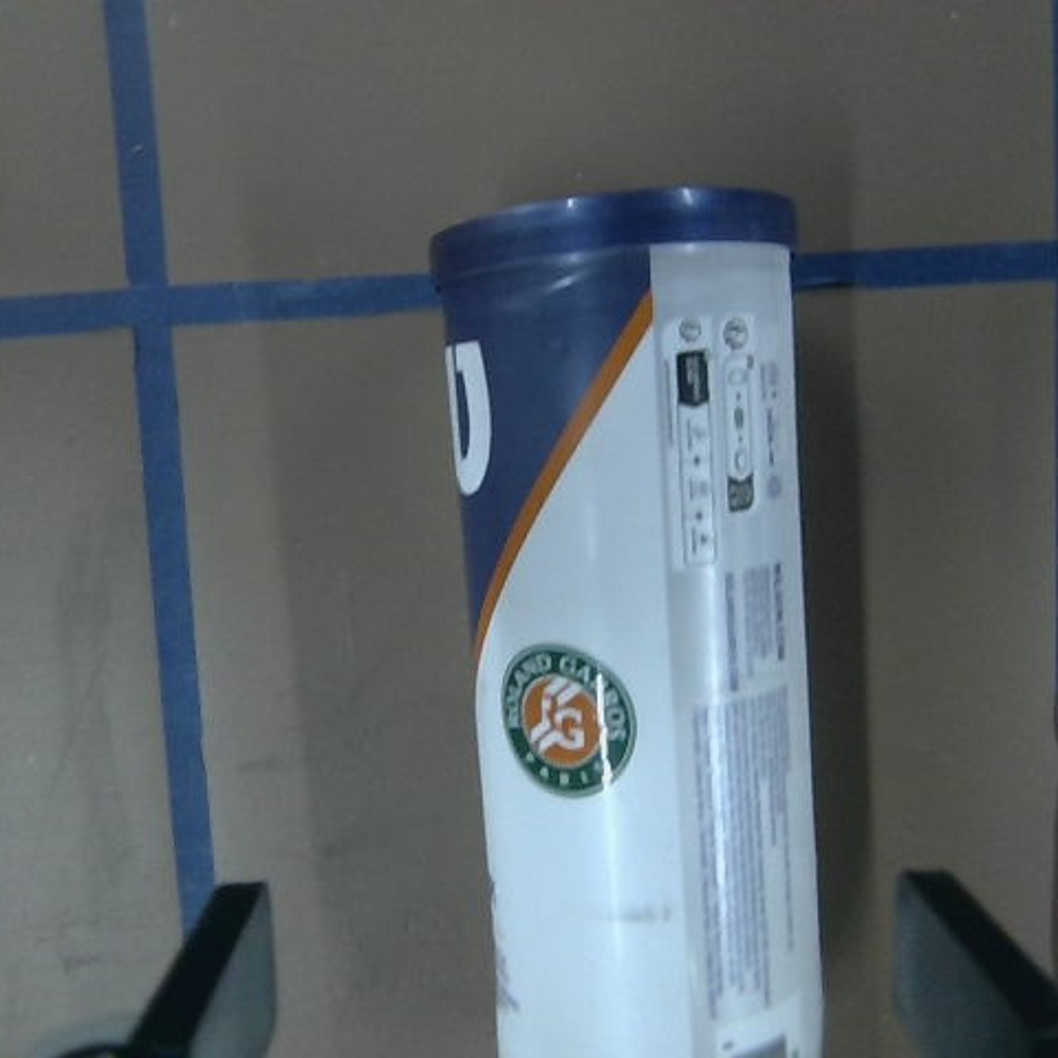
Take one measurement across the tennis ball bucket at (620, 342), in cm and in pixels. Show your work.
Physical size ≈ 6.7 cm
Edges: (475, 632), (803, 620)
Apparent size = √((803 − 475)² + (632 − 620)²) = 328 px
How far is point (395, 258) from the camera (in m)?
0.256
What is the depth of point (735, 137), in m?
0.256
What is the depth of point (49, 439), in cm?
25.8
